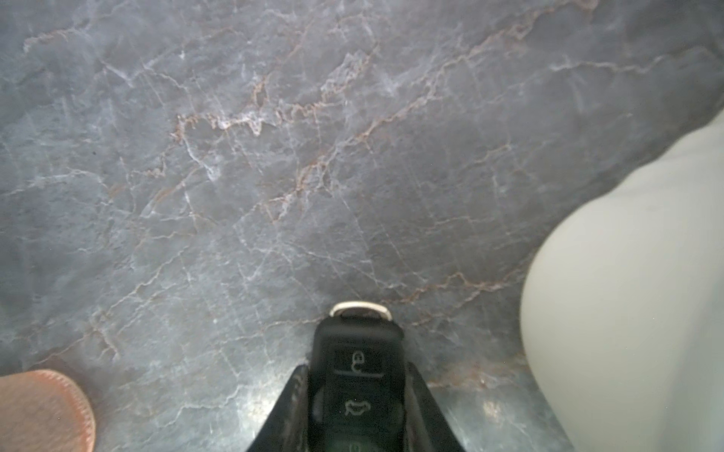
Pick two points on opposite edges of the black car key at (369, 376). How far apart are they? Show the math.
Actual size ≈ 3.1 cm
Opposite edges: (309, 376), (405, 376)
Size in pixels = 405 - 309 = 96 px
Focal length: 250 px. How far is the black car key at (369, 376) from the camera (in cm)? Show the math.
Distance from the camera = focal length * actual size / size in pixels = 250 * 3.1 / 96 = 8.1 cm
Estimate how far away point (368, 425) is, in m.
0.076
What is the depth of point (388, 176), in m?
0.096
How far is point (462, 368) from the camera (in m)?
0.095
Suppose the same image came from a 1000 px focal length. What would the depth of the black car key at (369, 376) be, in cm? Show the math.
Distance from the camera = focal length * actual size / size in pixels = 1000 * 3.1 / 96 = 32.3 cm
